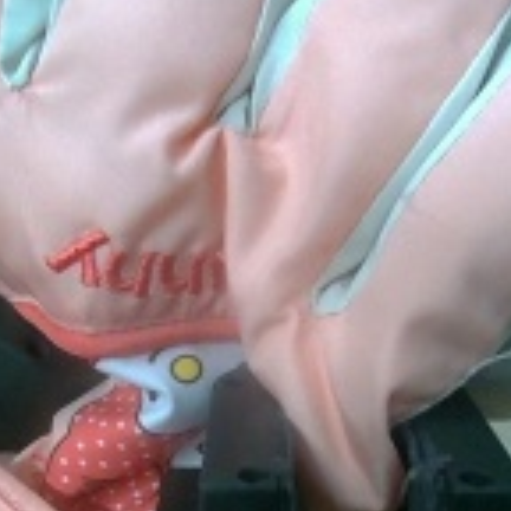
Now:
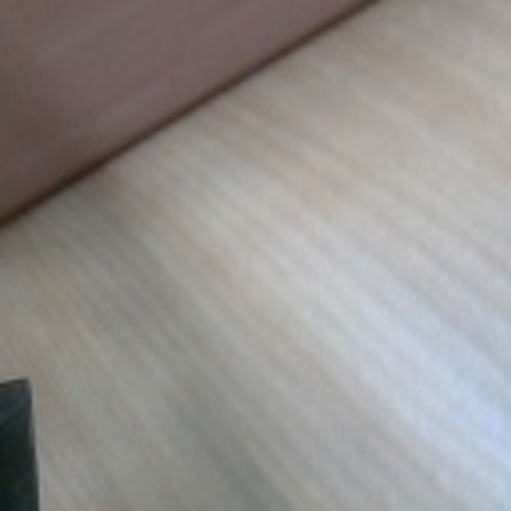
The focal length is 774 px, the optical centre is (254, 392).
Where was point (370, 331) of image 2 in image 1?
out of view
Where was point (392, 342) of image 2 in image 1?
out of view
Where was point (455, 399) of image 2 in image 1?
out of view
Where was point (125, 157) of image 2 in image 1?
out of view
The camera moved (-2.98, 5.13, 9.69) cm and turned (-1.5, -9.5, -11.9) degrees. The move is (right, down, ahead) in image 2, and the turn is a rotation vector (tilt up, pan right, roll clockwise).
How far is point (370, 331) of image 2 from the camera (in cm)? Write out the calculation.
Same point in image 1: out of view, so can't triangulate
Estimated depth ~ 17.6 cm
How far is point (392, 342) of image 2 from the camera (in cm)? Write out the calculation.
Same point in image 1: out of view, so can't triangulate
Estimated depth ~ 17.3 cm
